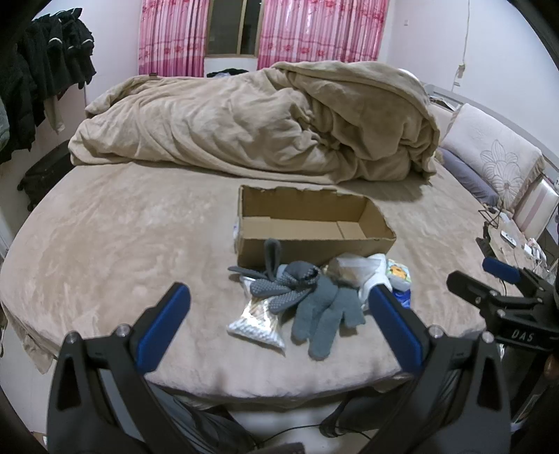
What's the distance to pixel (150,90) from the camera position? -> 54.9 cm.
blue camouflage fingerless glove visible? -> Nope.
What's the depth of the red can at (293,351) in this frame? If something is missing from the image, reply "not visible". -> not visible
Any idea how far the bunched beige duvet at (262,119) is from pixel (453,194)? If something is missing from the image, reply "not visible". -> 83.6 cm.
